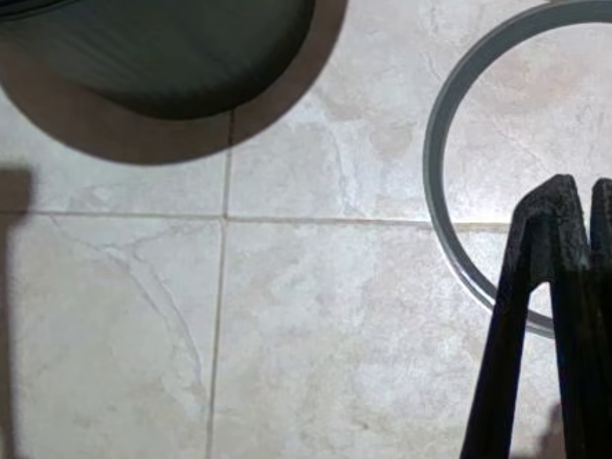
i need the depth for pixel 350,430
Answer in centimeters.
63.7 cm
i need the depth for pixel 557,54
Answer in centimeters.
63.4 cm
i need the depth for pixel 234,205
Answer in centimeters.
68.1 cm
